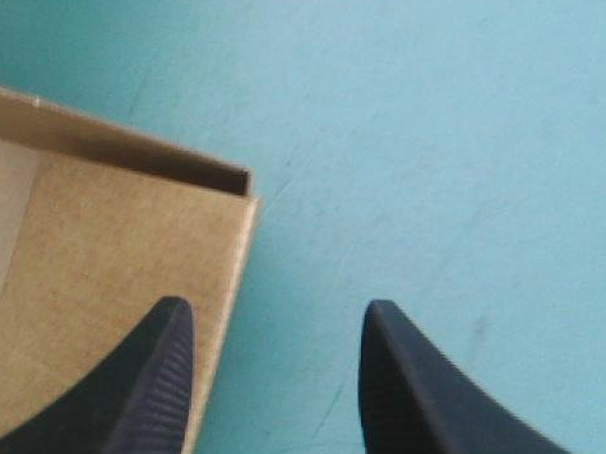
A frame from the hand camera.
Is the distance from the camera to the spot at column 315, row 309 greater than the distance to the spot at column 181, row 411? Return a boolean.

True

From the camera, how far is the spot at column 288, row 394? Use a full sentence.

In camera coordinates, the spot at column 288, row 394 has a depth of 30.2 centimeters.

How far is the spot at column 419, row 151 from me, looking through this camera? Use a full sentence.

The distance between the lens and the spot at column 419, row 151 is 31.4 centimeters.

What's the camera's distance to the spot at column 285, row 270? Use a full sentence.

The spot at column 285, row 270 lies at roughly 30.3 centimeters from the camera.

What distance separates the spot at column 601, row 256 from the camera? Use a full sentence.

Looking through the camera, the spot at column 601, row 256 is about 32.5 centimeters away.

